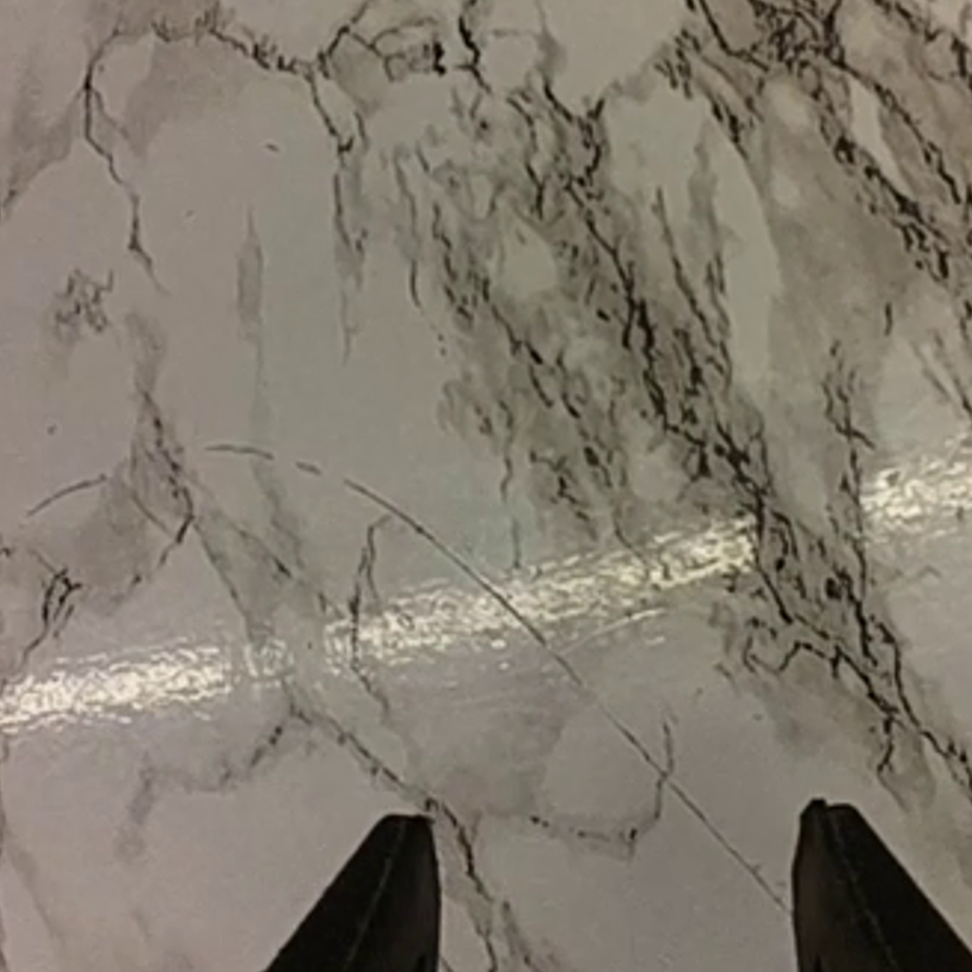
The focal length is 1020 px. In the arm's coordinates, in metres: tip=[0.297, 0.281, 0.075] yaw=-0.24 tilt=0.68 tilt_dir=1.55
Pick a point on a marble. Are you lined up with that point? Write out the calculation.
Marble: at (585, 250)
Going straight down, the gripper lands at: (685, 747)
Gap right in the picture ≈ -0.016 m
Gap up in the picture ≈ 0.084 m
Picture right, in the arm's axes = (cos(yaw), sin(yaw)) = (cos(-0.24), sin(-0.24)) = (0.971, -0.238)
Picture up, in the arm's axes = (-sin(yaw), cos(yaw)) = (0.238, 0.971)
Move = gap right × picture right + gap up × picture up = -0.016 × (0.971, -0.238) + 0.084 × (0.238, 0.971) = (0.004, 0.085) m
Goal = tip + move = (0.297, 0.281) + (0.004, 0.085) = (0.301, 0.366) m
Length of the move = √(0.004² + 0.085²) = 0.085 m
Lined up (within 0.02 m)? 0.085 ≥ 0.02, so no
